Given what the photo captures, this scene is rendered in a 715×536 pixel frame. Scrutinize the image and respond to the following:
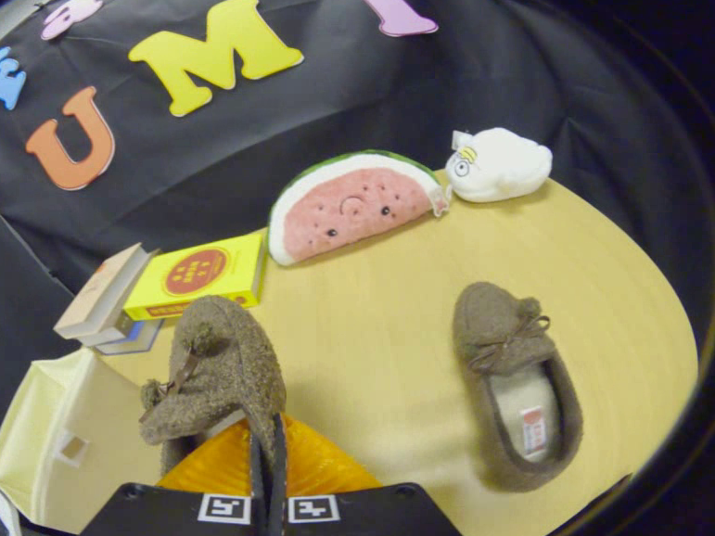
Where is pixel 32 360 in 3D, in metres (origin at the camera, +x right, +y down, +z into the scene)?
(-1.105, 0.371, 0.510)

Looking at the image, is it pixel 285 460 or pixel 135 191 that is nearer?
pixel 285 460

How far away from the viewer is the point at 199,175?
0.652m

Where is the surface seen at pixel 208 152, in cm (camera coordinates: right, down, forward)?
(-34.6, -33.8, 62.0)

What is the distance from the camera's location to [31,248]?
573 millimetres

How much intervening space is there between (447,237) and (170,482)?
1.592 ft

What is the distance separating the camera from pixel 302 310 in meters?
0.421

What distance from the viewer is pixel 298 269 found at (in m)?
0.511

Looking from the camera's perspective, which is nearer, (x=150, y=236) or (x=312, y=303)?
(x=312, y=303)

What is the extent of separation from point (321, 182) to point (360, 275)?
0.175 meters

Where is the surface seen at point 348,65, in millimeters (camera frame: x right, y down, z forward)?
(23, -545, 545)

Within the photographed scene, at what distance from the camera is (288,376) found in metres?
0.325

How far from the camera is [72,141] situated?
1.534ft

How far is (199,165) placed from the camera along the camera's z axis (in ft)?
2.084

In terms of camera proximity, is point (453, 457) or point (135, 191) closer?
point (453, 457)

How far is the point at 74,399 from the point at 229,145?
0.681m

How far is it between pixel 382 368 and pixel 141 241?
81.5 cm

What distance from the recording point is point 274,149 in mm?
654

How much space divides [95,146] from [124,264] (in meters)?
0.427

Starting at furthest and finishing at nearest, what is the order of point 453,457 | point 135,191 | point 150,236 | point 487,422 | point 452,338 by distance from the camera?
1. point 150,236
2. point 135,191
3. point 452,338
4. point 487,422
5. point 453,457

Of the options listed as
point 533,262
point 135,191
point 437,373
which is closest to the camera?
point 437,373

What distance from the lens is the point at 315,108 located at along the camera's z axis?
0.609m

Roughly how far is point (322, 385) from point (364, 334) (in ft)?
0.290
